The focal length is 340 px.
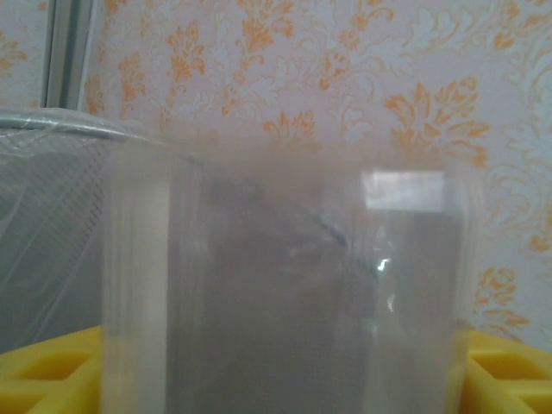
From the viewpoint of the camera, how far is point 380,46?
180 millimetres

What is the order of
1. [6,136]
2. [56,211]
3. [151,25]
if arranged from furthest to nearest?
[151,25] > [56,211] > [6,136]

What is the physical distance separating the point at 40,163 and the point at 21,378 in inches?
4.39

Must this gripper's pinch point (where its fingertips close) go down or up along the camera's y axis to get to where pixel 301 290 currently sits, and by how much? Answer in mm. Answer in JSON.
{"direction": "up", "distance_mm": 21}

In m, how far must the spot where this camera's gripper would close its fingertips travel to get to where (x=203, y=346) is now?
0.040

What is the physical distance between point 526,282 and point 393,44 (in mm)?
134

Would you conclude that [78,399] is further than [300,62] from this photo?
No

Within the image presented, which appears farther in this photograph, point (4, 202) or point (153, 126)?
point (153, 126)

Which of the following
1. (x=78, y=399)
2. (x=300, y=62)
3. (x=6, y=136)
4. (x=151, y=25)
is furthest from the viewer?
(x=151, y=25)

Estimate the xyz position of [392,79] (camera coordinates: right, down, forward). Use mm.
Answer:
(60, -67, 180)

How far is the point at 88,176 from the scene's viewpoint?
0.521ft

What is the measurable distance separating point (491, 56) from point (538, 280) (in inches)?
4.13

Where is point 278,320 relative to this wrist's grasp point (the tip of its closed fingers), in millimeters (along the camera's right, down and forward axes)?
(-1, -16, -37)

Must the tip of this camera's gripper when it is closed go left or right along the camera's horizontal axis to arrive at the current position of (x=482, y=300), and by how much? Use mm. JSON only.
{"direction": "right", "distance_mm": 102}

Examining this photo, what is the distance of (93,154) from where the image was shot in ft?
0.513

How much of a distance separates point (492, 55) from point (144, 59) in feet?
0.981

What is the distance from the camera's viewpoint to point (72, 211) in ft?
0.536

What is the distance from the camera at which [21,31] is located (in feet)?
1.258

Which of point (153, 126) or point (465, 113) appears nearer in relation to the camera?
point (465, 113)

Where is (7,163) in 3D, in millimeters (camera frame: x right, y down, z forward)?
(-110, -17, 135)

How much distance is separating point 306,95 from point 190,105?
4.88 inches

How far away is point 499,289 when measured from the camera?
0.163m

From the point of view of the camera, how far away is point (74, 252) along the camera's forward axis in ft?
0.575

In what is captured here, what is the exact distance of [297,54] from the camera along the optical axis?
0.213 metres

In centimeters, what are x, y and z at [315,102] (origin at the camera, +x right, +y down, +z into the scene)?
(2.2, -6.4, 21.0)

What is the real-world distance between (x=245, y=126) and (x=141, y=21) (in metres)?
0.174

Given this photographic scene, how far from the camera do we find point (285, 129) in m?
0.228
